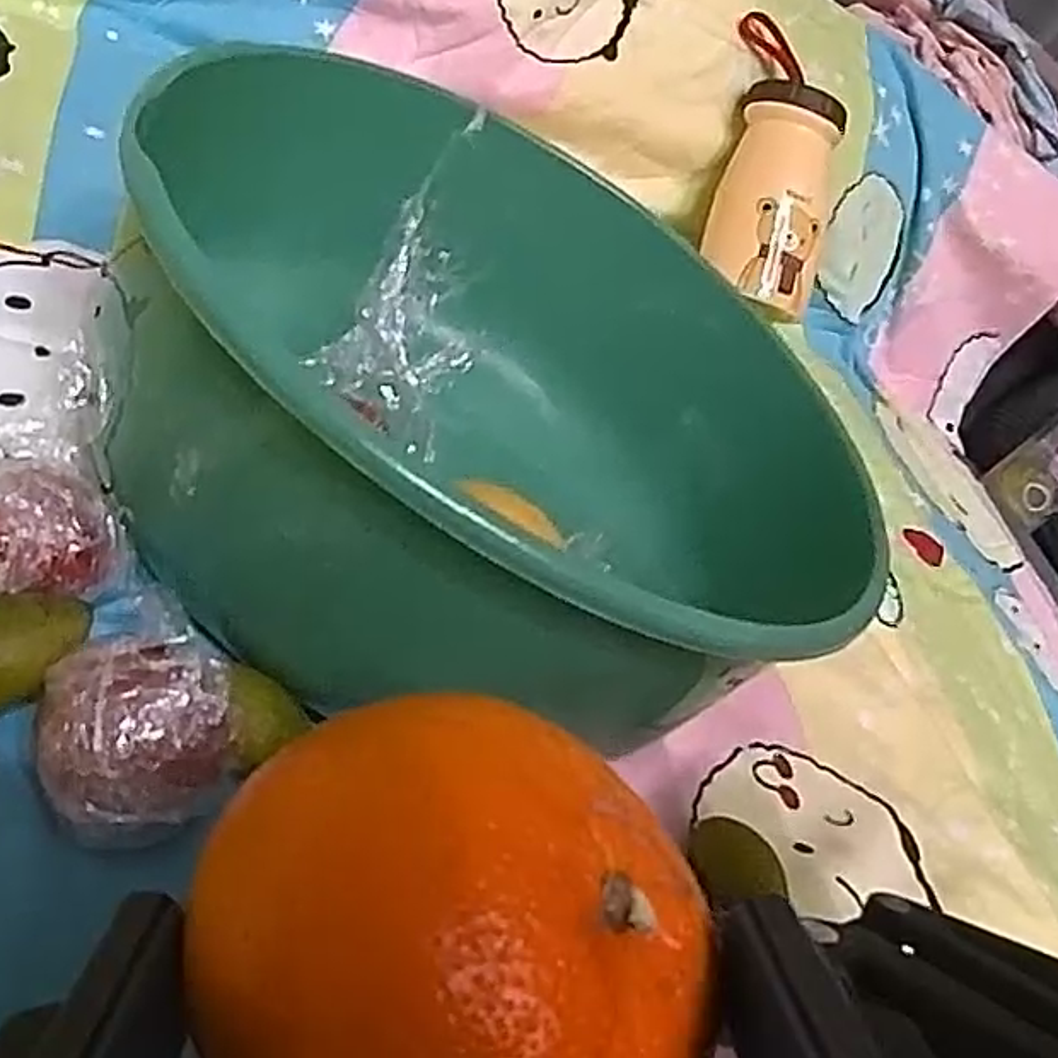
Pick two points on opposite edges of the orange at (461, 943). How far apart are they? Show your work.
Real span ≈ 5.6 cm
Opposite edges: (189, 897), (714, 987)
Apparent span = √((714 − 189)² + (987 − 897)²) = 533 px
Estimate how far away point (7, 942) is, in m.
0.147
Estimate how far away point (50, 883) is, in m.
0.158
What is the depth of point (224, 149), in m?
0.241
